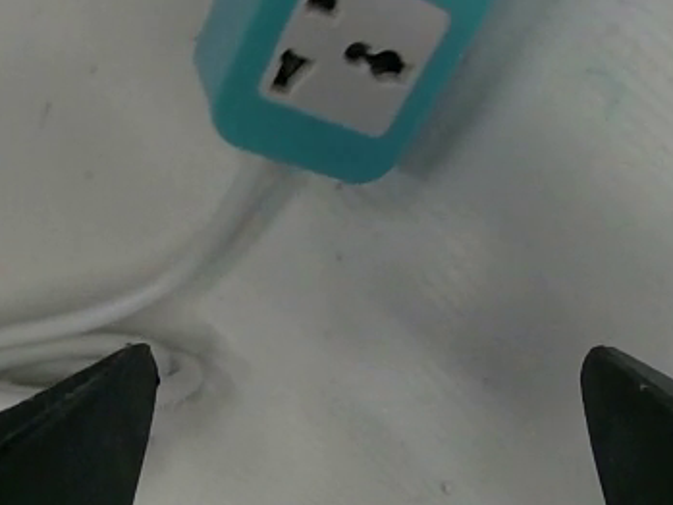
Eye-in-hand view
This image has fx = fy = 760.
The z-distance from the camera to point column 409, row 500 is 22.8 cm.
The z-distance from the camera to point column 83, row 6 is 23.3 cm.
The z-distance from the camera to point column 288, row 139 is 17.0 cm.
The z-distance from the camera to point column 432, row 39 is 16.4 cm.
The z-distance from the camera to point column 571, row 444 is 21.0 cm.
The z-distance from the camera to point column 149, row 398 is 14.9 cm.
